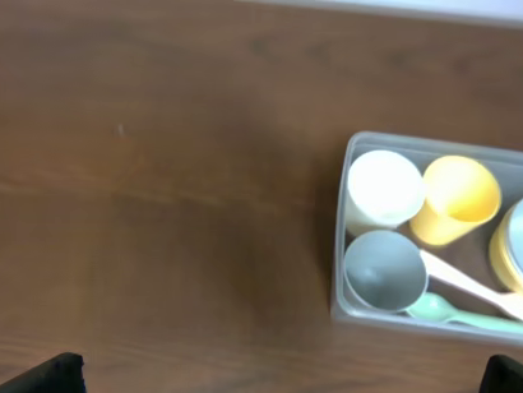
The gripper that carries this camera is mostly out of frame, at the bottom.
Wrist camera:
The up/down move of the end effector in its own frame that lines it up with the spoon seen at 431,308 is 194 millimeters down.
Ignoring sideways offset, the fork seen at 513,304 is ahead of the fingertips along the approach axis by 298 millimeters.
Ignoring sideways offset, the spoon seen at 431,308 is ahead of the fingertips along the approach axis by 286 millimeters.
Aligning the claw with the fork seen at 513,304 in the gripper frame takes 257 millimeters to the right and 197 millimeters down.
